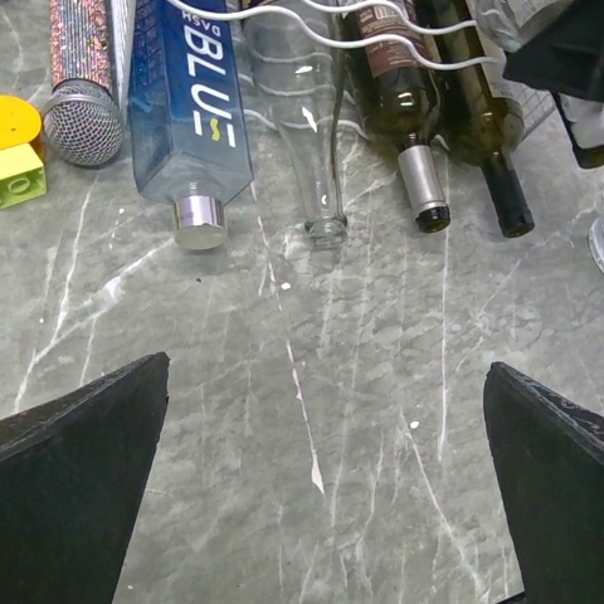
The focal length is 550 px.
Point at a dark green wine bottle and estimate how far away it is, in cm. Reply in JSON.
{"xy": [398, 100], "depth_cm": 45.2}
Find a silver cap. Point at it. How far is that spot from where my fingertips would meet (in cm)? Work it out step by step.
Where the fingertips would meet: pixel (324, 369), depth ≈ 14.9 cm
Silver cap: pixel (198, 208), depth ≈ 34.2 cm
Ahead = object depth - fingertip depth = 34.2 - 14.9 = 19.3 cm
Right of the fingertips ≈ -8.8 cm
Down from the fingertips ≈ -7.9 cm
Total distance = sqrt(ahead^2 + right^2 + down^2) = sqrt(19.3^2 + (-8.8)^2 + (-7.9)^2) = 22.6 cm
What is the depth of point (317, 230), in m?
0.40
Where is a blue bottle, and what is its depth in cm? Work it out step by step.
Position in the image: (186, 118)
Edge pixels: (129, 129), (243, 118)
Span in the image = sqrt((243 - 129)^2 + (129 - 118)^2) = 115 px
True span ≈ 7.7 cm
Depth = focal length * true span / span in the image = 550 * 7.7 / 115 = 36.8 cm
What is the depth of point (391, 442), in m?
0.40
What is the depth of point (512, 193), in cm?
48.3
